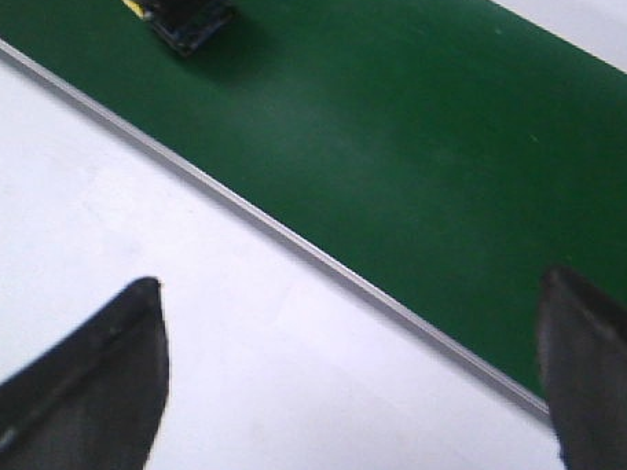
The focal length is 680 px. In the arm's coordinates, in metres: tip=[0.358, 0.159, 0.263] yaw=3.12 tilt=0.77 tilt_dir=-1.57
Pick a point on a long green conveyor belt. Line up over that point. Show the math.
Long green conveyor belt: pixel (448, 147)
Going straight down, the gripper lands at: (375, 395)
Error right in the image ≈ 0.037 m
Error up in the image ≈ 0.100 m
Image right, in the arm's axes = (cos(yaw), sin(yaw)) = (cos(3.12), sin(3.12)) = (-1.000, 0.022)
Image up, in the arm's axes = (-sin(yaw), cos(yaw)) = (-0.022, -1.000)
Move = error right · image right + error up · image up = 0.037 · (-1.000, 0.022) + 0.100 · (-0.022, -1.000) = (-0.039, -0.099) m
New position = tip + move = (0.358, 0.159) + (-0.039, -0.099) = (0.319, 0.060) m
Distance to move = √((-0.039)² + (-0.099)²) = 0.106 m
Already lined up (within 0.02 m)? 0.106 ≥ 0.02, so no
